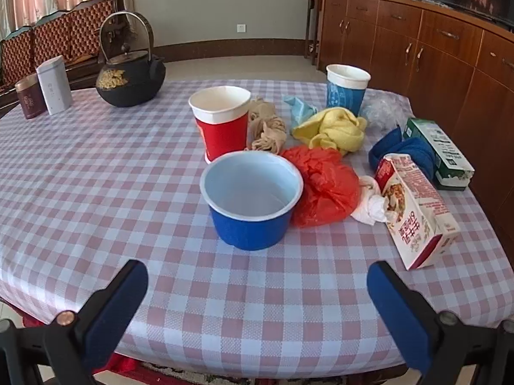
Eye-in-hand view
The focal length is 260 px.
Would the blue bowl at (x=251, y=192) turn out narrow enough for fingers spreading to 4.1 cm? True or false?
false
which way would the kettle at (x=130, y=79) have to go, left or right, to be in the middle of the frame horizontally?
right
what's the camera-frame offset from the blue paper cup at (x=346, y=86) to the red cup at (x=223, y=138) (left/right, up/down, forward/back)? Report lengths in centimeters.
left: 16.7 cm, down: 9.4 cm, back: 6.8 cm
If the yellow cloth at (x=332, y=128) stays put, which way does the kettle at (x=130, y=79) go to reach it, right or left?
right
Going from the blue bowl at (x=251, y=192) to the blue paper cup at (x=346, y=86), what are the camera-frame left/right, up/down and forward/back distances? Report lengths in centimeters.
right: 13.6 cm, up: 15.1 cm, forward: 7.7 cm
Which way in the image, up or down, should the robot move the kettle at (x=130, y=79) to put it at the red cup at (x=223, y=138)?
down
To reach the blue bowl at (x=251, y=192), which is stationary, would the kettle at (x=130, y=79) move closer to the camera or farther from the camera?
closer
